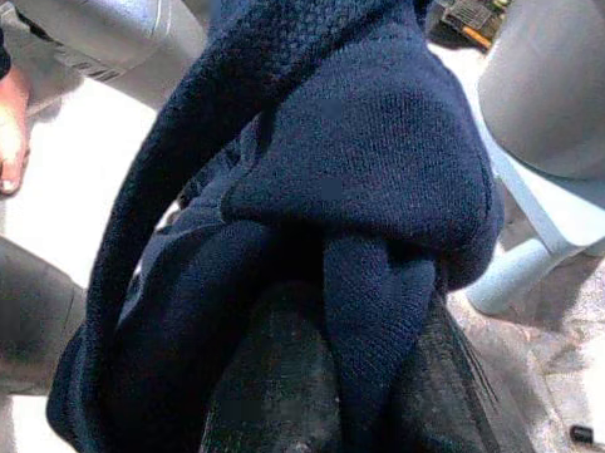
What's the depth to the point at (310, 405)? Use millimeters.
around 56 mm

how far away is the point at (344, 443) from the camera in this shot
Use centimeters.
around 6.1 cm

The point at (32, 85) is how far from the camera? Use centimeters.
around 98.5 cm

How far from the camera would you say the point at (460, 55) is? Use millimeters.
around 1081 mm

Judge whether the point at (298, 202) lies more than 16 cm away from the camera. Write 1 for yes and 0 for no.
0

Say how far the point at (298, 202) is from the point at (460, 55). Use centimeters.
around 112.3 cm

